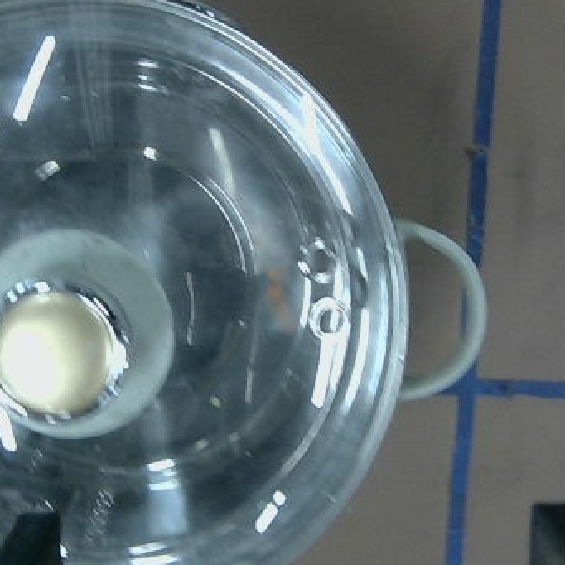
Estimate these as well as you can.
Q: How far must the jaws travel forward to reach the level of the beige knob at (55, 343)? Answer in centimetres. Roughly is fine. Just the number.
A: 8
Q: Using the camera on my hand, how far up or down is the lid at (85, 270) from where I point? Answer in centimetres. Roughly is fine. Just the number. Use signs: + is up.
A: 4
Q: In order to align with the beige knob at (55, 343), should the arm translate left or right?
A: left
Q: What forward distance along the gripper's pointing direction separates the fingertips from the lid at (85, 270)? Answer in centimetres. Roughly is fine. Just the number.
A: 10
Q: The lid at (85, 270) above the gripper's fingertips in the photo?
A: yes
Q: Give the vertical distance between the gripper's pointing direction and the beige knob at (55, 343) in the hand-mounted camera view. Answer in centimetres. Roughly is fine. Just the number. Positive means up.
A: 2
